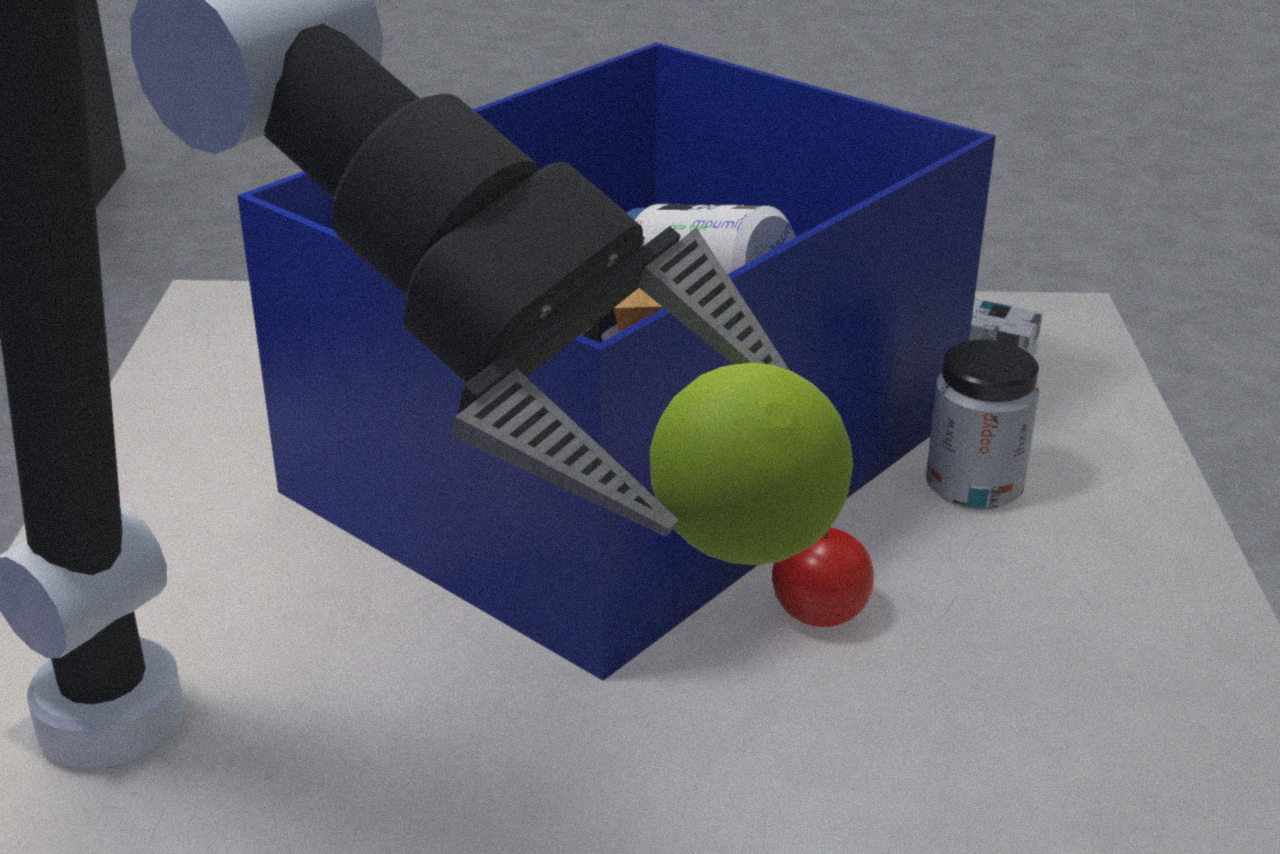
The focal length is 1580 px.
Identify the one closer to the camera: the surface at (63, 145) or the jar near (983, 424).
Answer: the surface at (63, 145)
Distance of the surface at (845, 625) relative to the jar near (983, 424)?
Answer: 0.171 metres
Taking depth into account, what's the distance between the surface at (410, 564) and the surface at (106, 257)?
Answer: 2.275 metres
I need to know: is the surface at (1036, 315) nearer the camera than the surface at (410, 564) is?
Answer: no
